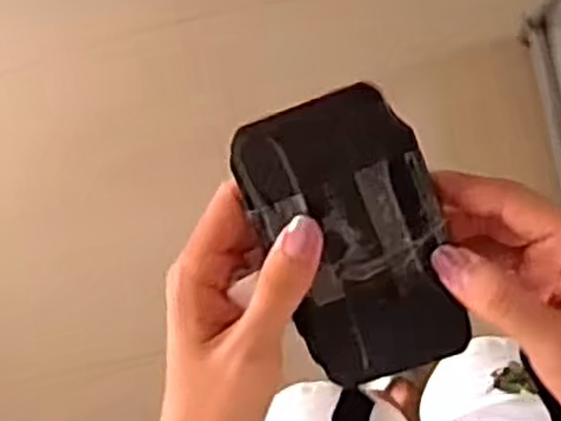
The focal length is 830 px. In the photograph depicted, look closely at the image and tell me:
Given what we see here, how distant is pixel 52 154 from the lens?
70.02 inches

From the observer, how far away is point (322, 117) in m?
0.338

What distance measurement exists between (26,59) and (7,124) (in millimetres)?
154

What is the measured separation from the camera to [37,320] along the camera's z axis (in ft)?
5.714

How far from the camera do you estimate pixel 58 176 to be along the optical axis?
1.785 metres

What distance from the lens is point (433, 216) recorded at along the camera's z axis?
340 millimetres

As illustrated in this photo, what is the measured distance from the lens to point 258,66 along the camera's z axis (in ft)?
6.504

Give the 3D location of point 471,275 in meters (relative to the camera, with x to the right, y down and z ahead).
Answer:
(0.078, 0.026, 0.335)

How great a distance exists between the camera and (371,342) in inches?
14.21

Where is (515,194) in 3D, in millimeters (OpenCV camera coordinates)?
(99, -7, 339)

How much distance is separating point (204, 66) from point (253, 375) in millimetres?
1634

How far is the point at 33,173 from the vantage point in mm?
1759

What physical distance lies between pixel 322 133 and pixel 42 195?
1513mm

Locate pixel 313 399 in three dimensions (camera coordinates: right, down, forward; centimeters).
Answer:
(4.1, 21.5, 96.3)

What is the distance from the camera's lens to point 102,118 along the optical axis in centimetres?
181.5

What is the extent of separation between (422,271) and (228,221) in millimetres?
86
